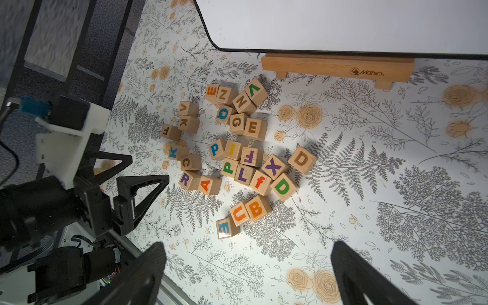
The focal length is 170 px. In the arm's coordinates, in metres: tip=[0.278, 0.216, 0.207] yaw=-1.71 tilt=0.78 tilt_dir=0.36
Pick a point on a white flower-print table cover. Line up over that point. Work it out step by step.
White flower-print table cover: at (392, 194)
Spot straight below the gripper: (301, 212)
Gap right in the picture ≈ 0.118 m
Gap up in the picture ≈ 0.028 m
Picture right, in the arm's axes = (cos(yaw), sin(yaw)) = (cos(-1.71), sin(-1.71)) = (-0.139, -0.990)
Picture up, in the arm's axes = (-sin(yaw), cos(yaw)) = (0.990, -0.139)
Move = gap right × picture right + gap up × picture up = 0.118 × (-0.139, -0.990) + 0.028 × (0.990, -0.139) = (0.011, -0.121) m
Target = tip + move = (0.278, 0.216) + (0.011, -0.121) = (0.289, 0.095) m
Distance to move = √(0.011² + (-0.121)²) = 0.121 m
Already lined up (within 0.02 m)? 0.121 ≥ 0.02, so no
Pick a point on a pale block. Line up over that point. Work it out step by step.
Pale block: at (283, 186)
Spot straight below the gripper: (301, 212)
Gap right in the picture ≈ -0.018 m
Gap up in the picture ≈ 0.037 m
Picture right, in the arm's axes = (cos(yaw), sin(yaw)) = (cos(-1.71), sin(-1.71)) = (-0.139, -0.990)
Picture up, in the arm's axes = (-sin(yaw), cos(yaw)) = (0.990, -0.139)
Move = gap right × picture right + gap up × picture up = -0.018 × (-0.139, -0.990) + 0.037 × (0.990, -0.139) = (0.039, 0.013) m
Target = tip + move = (0.278, 0.216) + (0.039, 0.013) = (0.317, 0.229) m
Distance to move = √(0.039² + 0.013²) = 0.041 m
Already lined up (within 0.02 m)? 0.041 ≥ 0.02, so no
